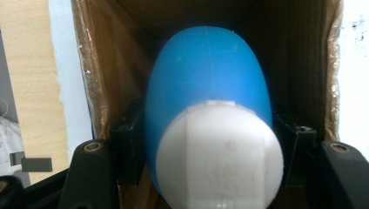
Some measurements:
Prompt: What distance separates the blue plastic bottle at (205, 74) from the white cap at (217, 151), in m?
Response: 0.028 meters

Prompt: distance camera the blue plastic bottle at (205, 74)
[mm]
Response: 68 millimeters

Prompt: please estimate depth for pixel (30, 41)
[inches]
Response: 10.0 inches

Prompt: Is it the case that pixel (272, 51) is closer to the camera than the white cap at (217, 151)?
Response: nope

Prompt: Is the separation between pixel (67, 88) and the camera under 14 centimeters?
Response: nope

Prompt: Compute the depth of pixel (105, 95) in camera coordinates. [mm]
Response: 81 millimeters

